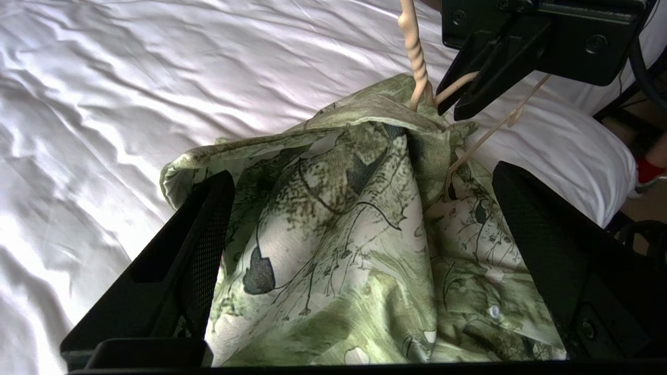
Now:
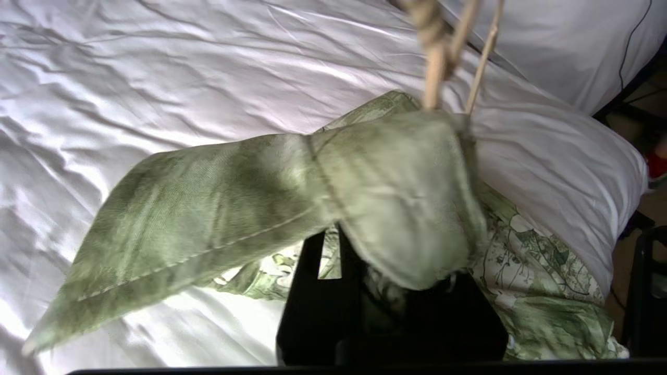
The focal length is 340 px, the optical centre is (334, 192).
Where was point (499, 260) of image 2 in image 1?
[492, 239]
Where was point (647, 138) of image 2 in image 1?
[640, 144]
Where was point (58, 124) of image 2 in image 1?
[75, 81]
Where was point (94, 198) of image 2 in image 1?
[110, 155]
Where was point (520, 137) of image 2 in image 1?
[520, 128]
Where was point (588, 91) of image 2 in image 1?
[588, 93]
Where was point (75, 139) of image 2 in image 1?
[92, 97]
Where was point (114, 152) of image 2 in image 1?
[130, 113]
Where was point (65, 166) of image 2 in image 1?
[82, 122]
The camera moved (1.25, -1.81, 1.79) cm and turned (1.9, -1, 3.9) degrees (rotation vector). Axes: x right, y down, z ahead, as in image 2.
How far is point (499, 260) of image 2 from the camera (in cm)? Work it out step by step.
In image 1: (492, 239)
Lens distortion: small
Without the rotation = (492, 239) rotated by (-1.9, 1, -3.9) degrees = (503, 240)
Shift in y = 240 - 260 = -20 px
Pixels from centre = 240 - 192 = 48 px
Depth = (focal length × move down - pixels from centre × move ahead) / shift = (340 × (-1.81) - 48 × 1.79) / (-20) = (-615.4 - 85.92) / (-20) = -701.32 / (-20) = 35.1 cm
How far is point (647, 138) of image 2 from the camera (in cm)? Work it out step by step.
In image 1: (640, 144)
Lens distortion: small
Without the rotation = (640, 144) rotated by (-1.9, 1, -3.9) degrees = (646, 134)
Shift in y = 134 - 138 = -4 px, too small to triangulate
Depth by eye ≈ 128.2 cm
